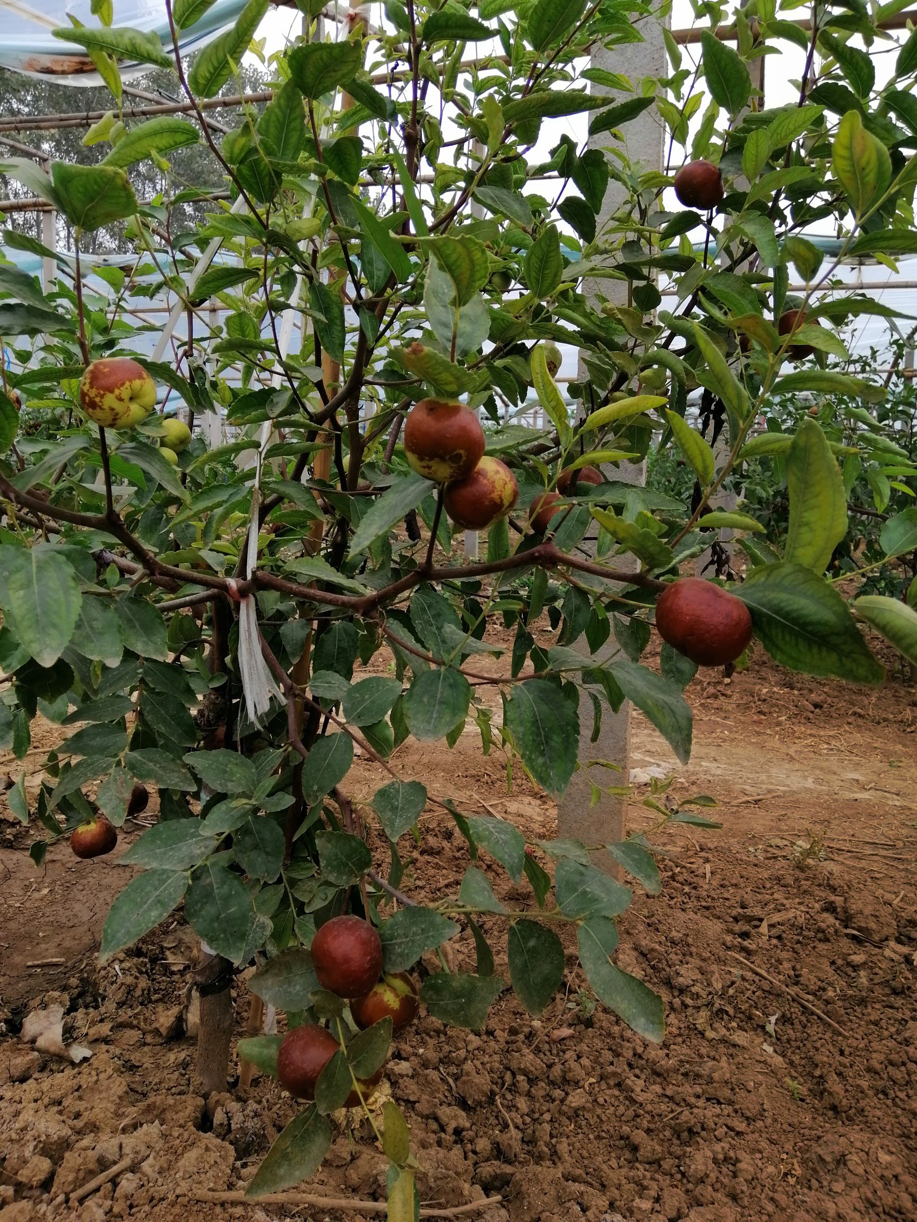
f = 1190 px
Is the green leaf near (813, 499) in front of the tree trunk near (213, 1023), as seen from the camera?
Yes
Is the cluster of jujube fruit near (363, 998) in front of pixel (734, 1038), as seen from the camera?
Yes
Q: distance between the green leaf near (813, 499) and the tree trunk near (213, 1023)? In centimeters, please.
68.2 centimeters
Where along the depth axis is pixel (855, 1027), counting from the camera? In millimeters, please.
1115 millimeters
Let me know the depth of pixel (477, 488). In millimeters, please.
528 millimeters
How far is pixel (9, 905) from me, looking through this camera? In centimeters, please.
137.0 centimeters
